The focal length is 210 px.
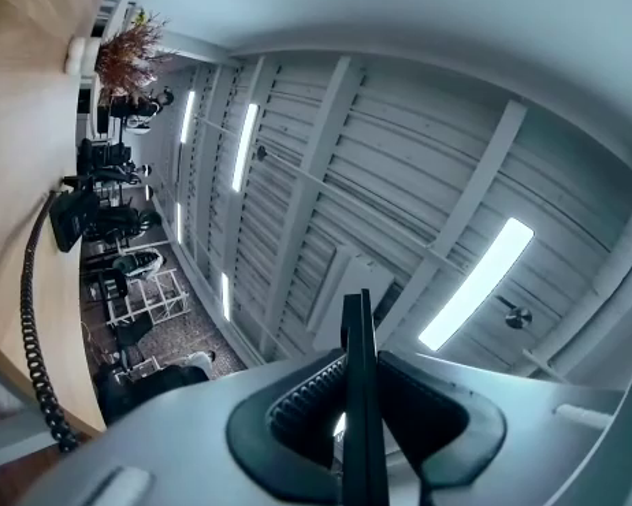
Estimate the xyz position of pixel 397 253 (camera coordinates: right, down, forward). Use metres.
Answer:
(0.853, 0.007, 2.054)

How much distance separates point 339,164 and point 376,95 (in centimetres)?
89.3

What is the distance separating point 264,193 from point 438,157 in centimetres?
268.8

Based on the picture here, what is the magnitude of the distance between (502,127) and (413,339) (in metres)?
2.29

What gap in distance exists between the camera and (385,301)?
227.8cm

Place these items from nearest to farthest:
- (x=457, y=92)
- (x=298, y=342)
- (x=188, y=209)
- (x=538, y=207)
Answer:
1. (x=538, y=207)
2. (x=457, y=92)
3. (x=298, y=342)
4. (x=188, y=209)

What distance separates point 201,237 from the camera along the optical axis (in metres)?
5.42

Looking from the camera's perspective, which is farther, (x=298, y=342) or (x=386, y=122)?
(x=298, y=342)

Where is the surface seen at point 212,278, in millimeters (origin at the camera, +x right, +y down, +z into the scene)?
(-2944, 704, 5731)

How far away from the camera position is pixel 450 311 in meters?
1.27

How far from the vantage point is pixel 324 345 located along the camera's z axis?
2.67 meters

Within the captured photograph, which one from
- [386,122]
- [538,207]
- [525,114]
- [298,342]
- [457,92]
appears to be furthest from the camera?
[298,342]

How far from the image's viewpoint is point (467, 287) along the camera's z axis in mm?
1159

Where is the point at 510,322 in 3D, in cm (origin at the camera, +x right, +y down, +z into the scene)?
(132.2, 49.5, 99.1)

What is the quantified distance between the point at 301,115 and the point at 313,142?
825 mm

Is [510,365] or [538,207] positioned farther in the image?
[510,365]

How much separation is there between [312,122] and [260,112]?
1221 millimetres

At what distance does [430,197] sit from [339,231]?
3.769 ft

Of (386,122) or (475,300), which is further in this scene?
(386,122)

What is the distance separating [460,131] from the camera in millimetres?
1388

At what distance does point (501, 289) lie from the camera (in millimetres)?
1397

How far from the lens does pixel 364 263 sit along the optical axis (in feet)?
6.78

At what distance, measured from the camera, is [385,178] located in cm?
198.8
